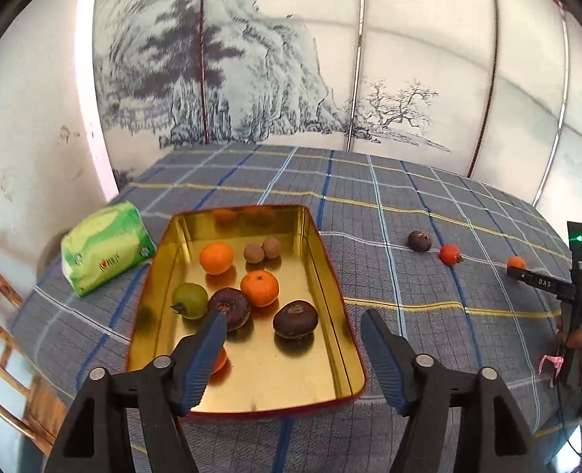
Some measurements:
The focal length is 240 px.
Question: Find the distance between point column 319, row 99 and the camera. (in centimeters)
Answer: 68.9

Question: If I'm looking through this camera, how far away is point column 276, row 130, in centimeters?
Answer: 75.9

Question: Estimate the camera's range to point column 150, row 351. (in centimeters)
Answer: 17.2

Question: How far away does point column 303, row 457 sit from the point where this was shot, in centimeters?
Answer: 12.5

